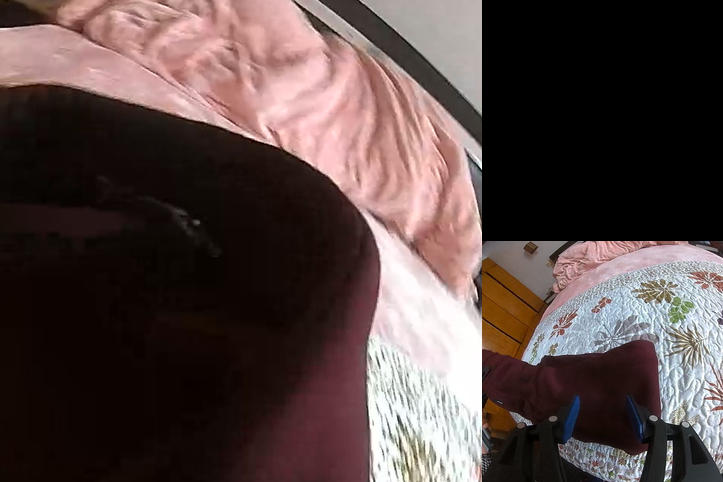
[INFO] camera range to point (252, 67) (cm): 119.2
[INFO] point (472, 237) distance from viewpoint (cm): 149.2
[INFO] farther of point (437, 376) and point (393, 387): point (437, 376)
